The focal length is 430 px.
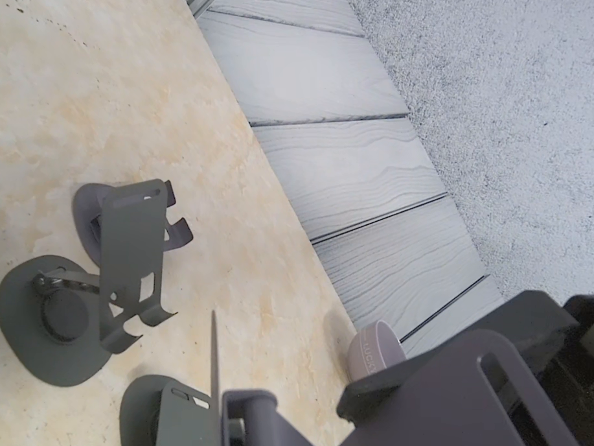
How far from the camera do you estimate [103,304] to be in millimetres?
213

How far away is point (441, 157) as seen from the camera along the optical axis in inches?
27.98

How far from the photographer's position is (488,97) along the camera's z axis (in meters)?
0.686

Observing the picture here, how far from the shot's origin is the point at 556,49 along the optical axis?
25.87 inches

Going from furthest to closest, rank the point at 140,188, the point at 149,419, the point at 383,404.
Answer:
the point at 149,419
the point at 140,188
the point at 383,404

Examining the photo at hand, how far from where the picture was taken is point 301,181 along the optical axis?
75.5 centimetres

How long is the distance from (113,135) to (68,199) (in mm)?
105

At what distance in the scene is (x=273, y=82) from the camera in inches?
29.28

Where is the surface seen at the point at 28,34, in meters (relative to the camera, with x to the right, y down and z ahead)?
(-0.233, -0.154, 0.351)

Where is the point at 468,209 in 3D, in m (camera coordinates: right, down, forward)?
(0.241, -0.015, 0.712)

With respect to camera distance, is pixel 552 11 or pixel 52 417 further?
pixel 552 11

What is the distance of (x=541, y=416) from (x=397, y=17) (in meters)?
0.677

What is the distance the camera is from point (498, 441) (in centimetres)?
11.1

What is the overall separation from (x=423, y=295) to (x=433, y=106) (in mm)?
268

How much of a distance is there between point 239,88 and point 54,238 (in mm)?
530

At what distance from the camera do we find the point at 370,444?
13.4 cm

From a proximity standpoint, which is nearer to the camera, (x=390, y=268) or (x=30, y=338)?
(x=30, y=338)

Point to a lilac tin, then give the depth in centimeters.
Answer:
[374,352], 59.8 centimeters
